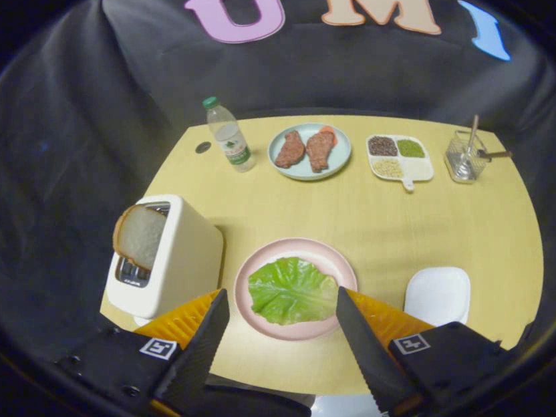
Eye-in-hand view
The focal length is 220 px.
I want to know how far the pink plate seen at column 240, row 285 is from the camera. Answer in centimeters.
37
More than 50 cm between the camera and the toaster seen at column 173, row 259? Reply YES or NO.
NO
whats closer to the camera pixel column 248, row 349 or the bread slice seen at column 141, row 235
bread slice seen at column 141, row 235
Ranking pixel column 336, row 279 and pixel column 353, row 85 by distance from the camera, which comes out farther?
pixel column 353, row 85
